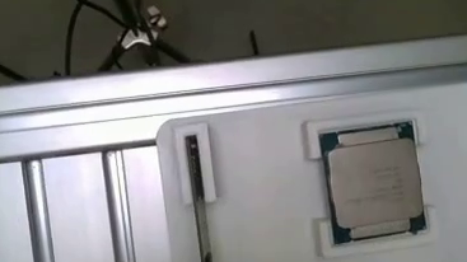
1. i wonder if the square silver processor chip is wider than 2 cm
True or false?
true
